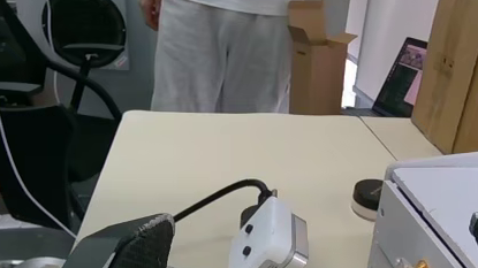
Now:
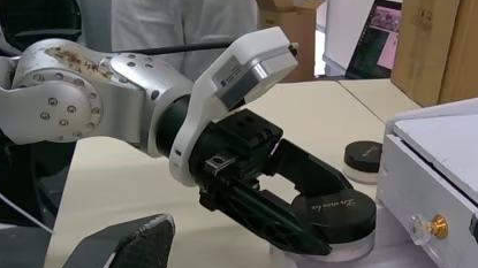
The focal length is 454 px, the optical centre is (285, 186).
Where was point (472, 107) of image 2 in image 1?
[469, 161]
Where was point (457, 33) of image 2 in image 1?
[476, 83]
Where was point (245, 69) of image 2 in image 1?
moved
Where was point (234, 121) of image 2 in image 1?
moved
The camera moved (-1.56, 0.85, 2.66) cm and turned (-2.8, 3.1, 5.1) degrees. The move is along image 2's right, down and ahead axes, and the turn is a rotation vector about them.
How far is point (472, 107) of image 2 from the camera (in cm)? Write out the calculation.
Match in image 1: (469, 161)
Lens distortion: small
Corrected for the turn = (469, 161) rotated by (2.8, -3.1, -5.1) degrees = (438, 124)
Parallax in x = 438 - 472 = -34 px
Pixels from centre = 438 - 285 = 153 px
Depth = (focal length · move right - pixels from centre · move ahead) / parallax = (454 · (-1.56) - 153 · 2.66) / (-34) = (-708.24 - 406.98) / (-34) = -1115.22 / (-34) = 32.8 cm
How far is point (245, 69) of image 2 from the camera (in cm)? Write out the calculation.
Match in image 1: it moved, so can't triangulate
Depth ≈ 24.6 cm
